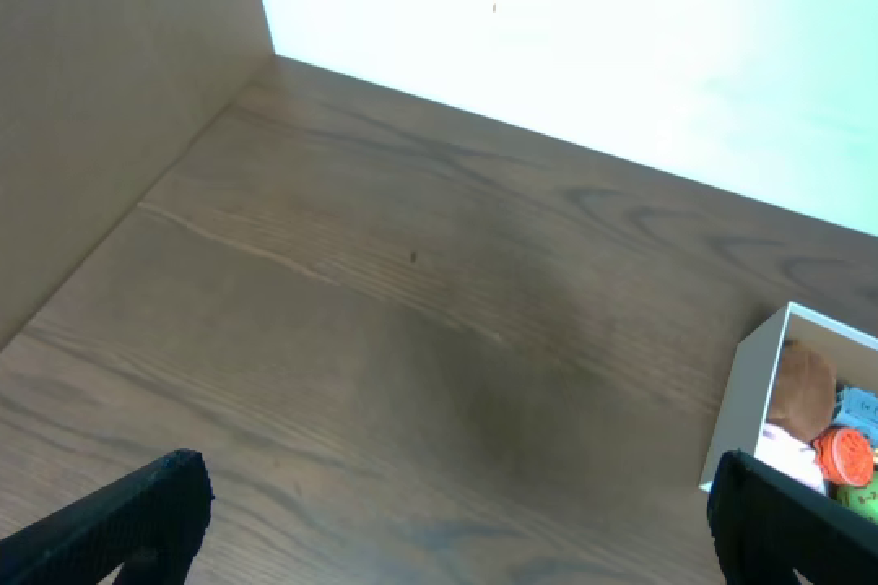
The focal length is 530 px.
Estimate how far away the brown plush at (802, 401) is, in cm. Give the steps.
Physical span ≈ 8.6 cm
Endpoints: (795, 436), (814, 351)
Apparent span = √((814 - 795)² + (436 - 351)²) = 87 px
Distance from the camera = focal length × physical span / apparent span = 530 × 8.6 / 87 = 52.4 cm
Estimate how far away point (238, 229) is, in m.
0.664
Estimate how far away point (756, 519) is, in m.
0.084
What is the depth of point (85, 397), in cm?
54.5
